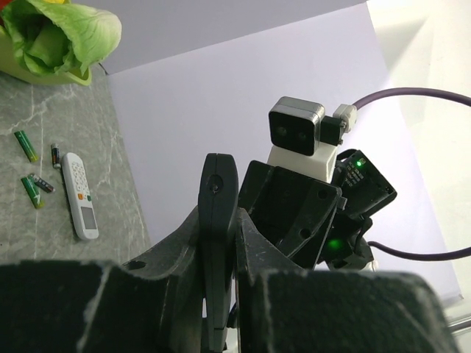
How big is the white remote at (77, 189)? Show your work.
True size ≈ 14.1 cm
Edge pixels: (70, 153), (88, 239)
Size in the image = √((88 − 70)² + (239 − 153)²) = 88 px
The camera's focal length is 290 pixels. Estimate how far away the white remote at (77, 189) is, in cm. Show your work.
Distance from the camera = focal length × true size ÷ size in the image = 290 × 14.1 ÷ 88 = 46.5 cm
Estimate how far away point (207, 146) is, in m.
0.876
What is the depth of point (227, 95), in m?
0.901
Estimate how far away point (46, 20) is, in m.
0.320
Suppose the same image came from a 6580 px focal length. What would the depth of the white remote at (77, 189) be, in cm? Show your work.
Distance from the camera = focal length × true size ÷ size in the image = 6580 × 14.1 ÷ 88 = 1054.3 cm
